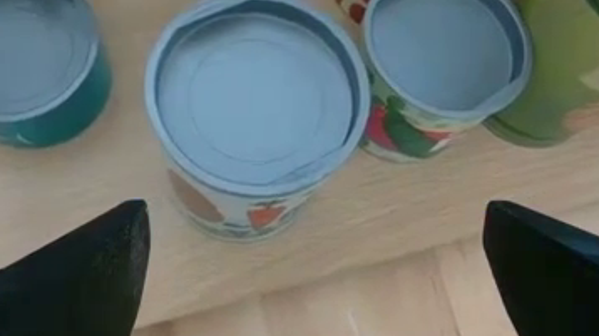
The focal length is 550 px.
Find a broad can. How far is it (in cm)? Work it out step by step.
Pixel: (250, 109)
Edge pixels: (160, 142), (365, 73)
Apparent size = sqrt((365 - 160)^2 + (142 - 73)^2) = 216 px
Physical size ≈ 6.1 cm
Depth = focal length * physical size / apparent size = 550 * 6.1 / 216 = 15.5 cm
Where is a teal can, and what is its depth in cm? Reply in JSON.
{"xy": [17, 61], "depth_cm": 20.4}
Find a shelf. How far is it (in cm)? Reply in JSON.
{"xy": [295, 239], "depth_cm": 22.0}
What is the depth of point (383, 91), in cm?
19.4
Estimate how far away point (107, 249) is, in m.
0.084
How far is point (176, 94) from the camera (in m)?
0.154
